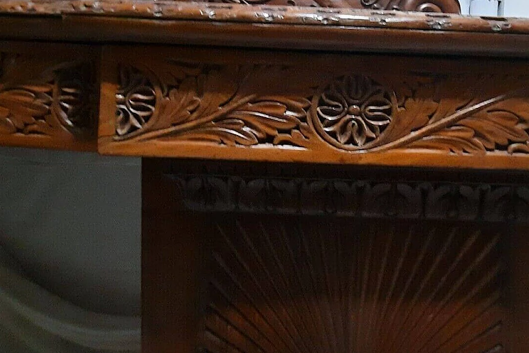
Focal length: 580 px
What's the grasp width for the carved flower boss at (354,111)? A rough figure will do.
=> 3 in.
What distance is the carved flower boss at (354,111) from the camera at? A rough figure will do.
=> 25 in.
